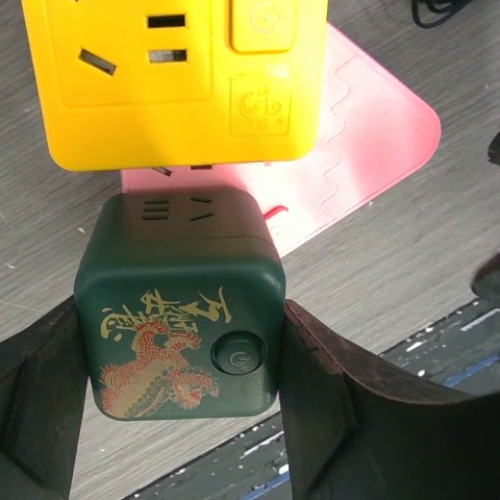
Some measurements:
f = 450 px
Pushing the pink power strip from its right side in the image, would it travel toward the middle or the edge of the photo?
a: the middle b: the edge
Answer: a: the middle
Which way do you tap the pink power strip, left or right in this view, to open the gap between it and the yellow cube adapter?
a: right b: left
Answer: a: right
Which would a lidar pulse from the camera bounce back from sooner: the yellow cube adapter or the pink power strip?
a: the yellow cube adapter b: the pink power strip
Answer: a: the yellow cube adapter
